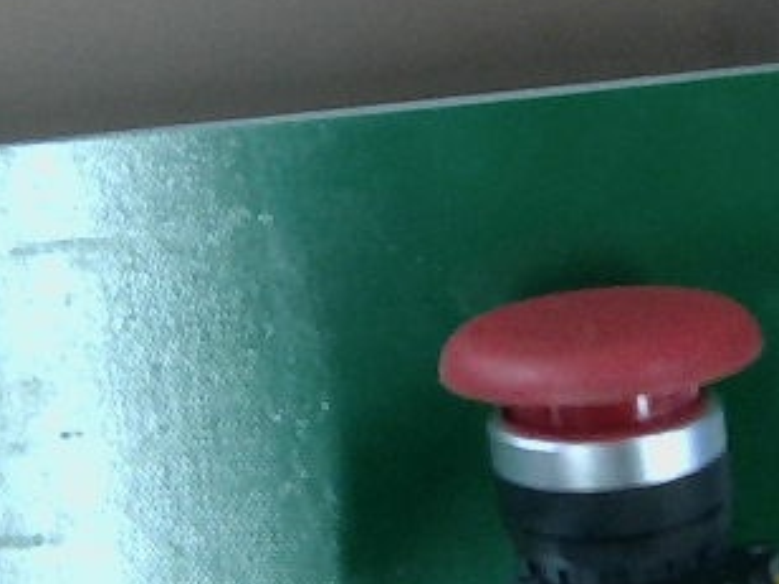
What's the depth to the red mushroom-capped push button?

14.5 cm

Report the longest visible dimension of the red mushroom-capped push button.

4.0 cm

